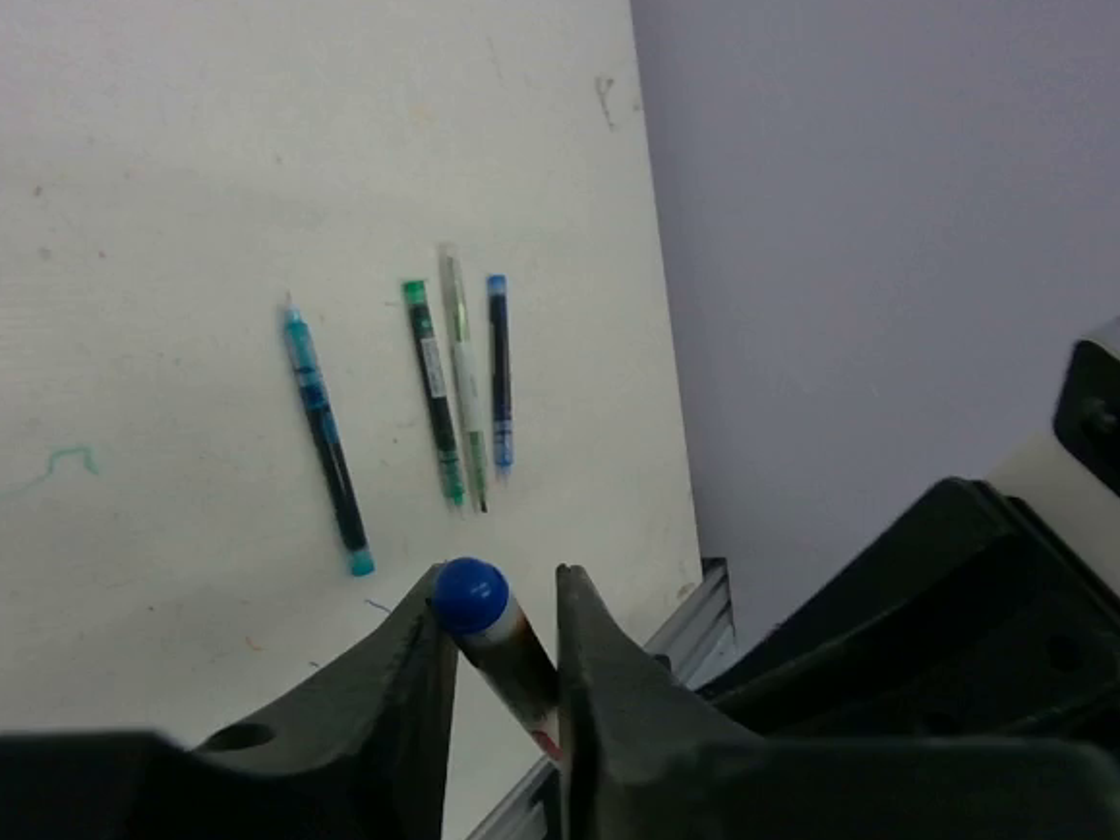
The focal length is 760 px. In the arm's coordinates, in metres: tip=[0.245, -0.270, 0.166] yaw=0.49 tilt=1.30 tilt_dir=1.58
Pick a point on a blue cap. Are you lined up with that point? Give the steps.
Blue cap: pixel (472, 589)
Going straight down, the gripper lands at: (74, 576)
Offset right in the picture: about -0.030 m (measured parallel to the ground, though from here the point appears right of the landing spot)
Offset up in the picture: about -0.003 m
Picture right, in the arm's axes = (cos(yaw), sin(yaw)) = (cos(0.49), sin(0.49)) = (0.882, 0.471)
Picture up, in the arm's axes = (-sin(yaw), cos(yaw)) = (-0.471, 0.882)
Move = offset right * picture right + offset up * picture up = -0.030 * (0.882, 0.471) + (-0.003) * (-0.471, 0.882) = (-0.025, -0.017) m
Target = tip + move = (0.245, -0.270) + (-0.025, -0.017) = (0.220, -0.287) m
Distance to move = sqrt((-0.025)^2 + (-0.017)^2) = 0.030 m
Lined up (within 0.02 m)? 0.030 >= 0.02, so no
